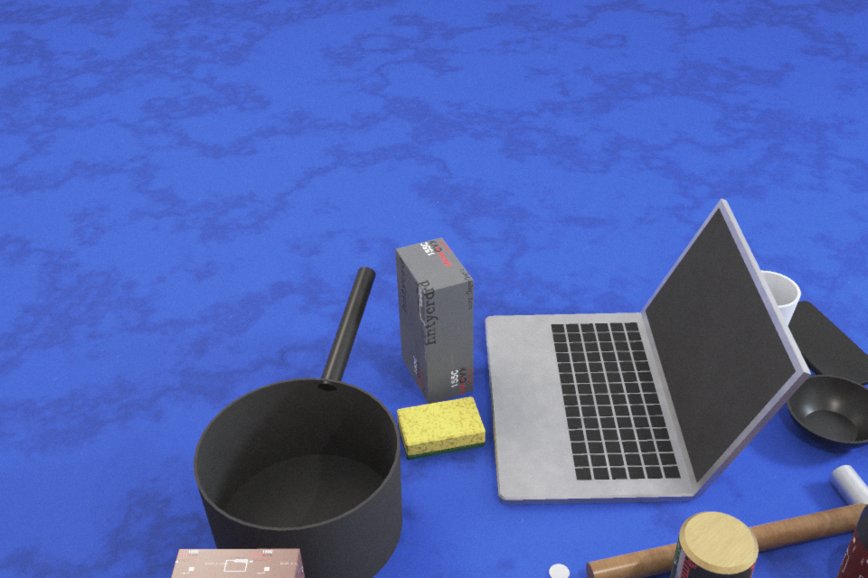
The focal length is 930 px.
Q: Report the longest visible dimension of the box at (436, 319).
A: 19.3 centimeters
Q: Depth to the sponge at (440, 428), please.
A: 104.1 centimeters
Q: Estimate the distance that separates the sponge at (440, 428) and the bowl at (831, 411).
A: 45.6 centimeters
